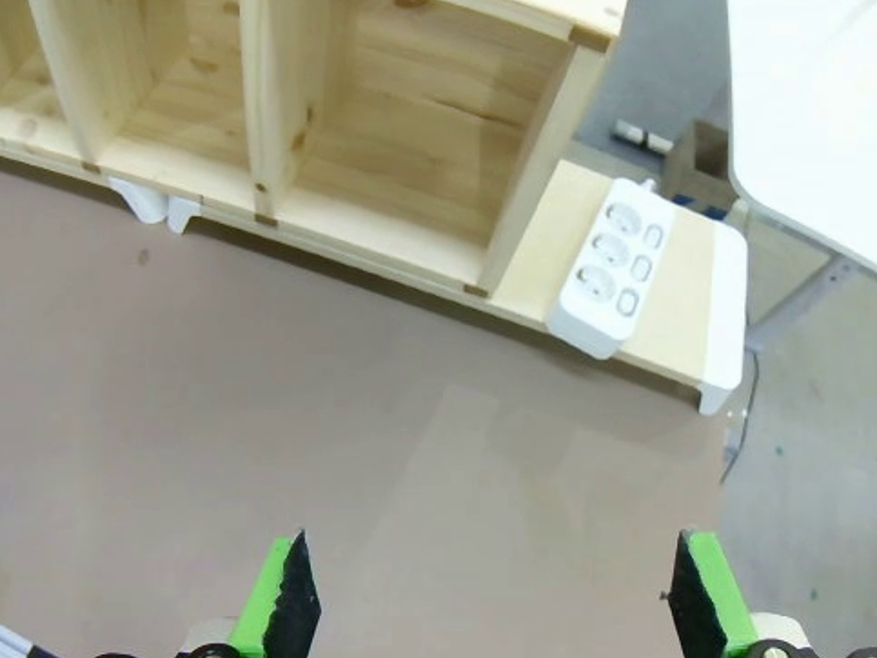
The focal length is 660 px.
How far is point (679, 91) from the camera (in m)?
2.311
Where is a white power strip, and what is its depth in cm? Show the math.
Location: (594, 313)
Endpoints: (581, 250), (650, 283)
Apparent size = sqrt((650 - 581)**2 + (283 - 250)**2) = 76 px
Physical size ~ 6.7 cm
Distance from the camera = focal length * physical size / apparent size = 660 * 6.7 / 76 = 58.2 cm
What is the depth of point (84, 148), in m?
0.492
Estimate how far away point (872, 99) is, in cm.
101.7
